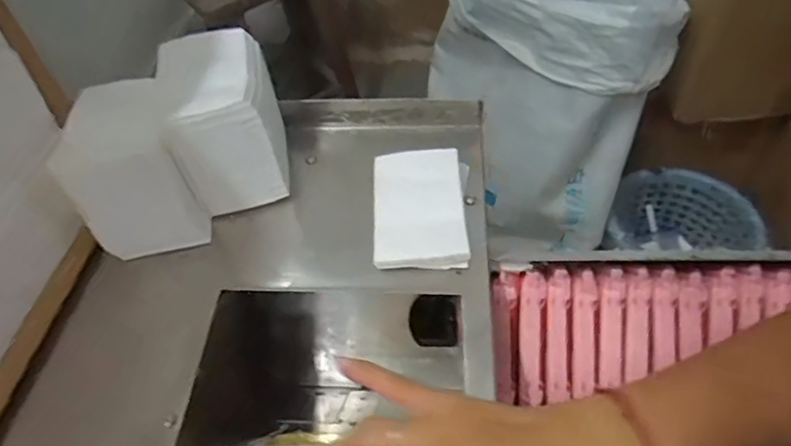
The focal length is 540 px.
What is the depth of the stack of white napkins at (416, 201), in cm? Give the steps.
Edges: (422, 150), (422, 268)
Real size ≈ 8.9 cm
Size in pixels = 268 - 150 = 118 px
Depth = focal length * real size / size in pixels = 540 * 8.9 / 118 = 40.7 cm
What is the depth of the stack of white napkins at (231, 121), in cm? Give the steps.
Edges: (200, 32), (244, 209)
Real size ≈ 14.0 cm
Size in pixels = sqrt((244 - 200)^2 + (209 - 32)^2) = 182 px
Depth = focal length * real size / size in pixels = 540 * 14.0 / 182 = 41.5 cm
